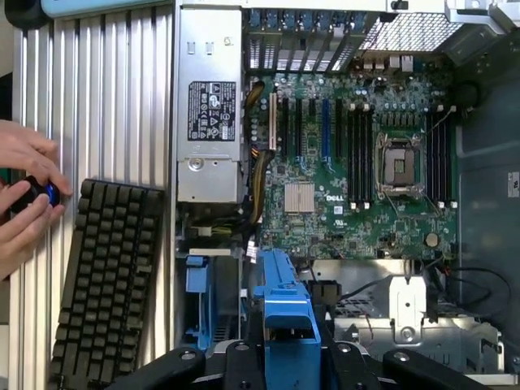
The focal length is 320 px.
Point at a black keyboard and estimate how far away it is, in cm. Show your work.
Pixel: (106, 280)
Edges: (65, 283), (148, 296)
Size in pixels = √((148 - 65)² + (296 - 283)²) = 84 px
True size ≈ 12.3 cm
Depth = focal length × true size / size in pixels = 320 × 12.3 / 84 = 46.9 cm
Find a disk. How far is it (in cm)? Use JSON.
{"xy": [283, 305], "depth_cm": 11.0}
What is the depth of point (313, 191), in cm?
48.2
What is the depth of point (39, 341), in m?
0.495
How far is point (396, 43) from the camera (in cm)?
43.5
